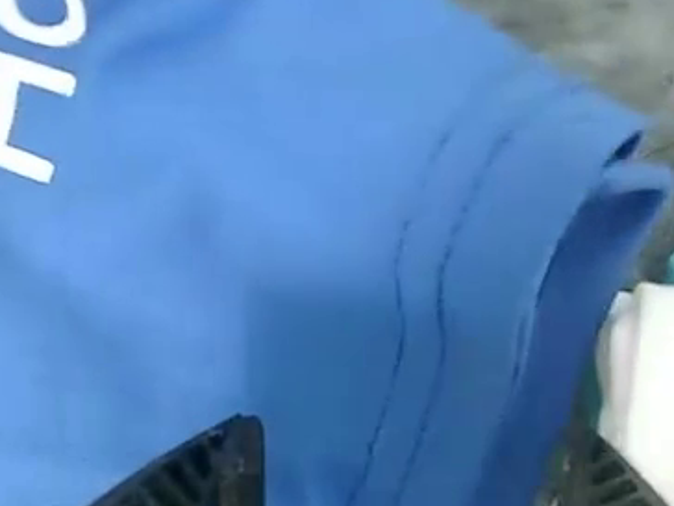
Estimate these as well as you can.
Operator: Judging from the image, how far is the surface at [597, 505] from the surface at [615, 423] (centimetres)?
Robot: Roughly 1.9 cm.
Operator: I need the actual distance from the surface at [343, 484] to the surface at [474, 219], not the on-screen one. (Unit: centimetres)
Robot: Roughly 4.9 cm in a straight line.
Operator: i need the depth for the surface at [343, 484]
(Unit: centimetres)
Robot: Estimated at 13.8 cm.
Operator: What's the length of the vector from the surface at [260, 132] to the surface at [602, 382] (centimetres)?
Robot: Straight line: 6.7 cm.
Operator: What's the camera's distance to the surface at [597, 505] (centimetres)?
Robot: Around 10.7 cm.
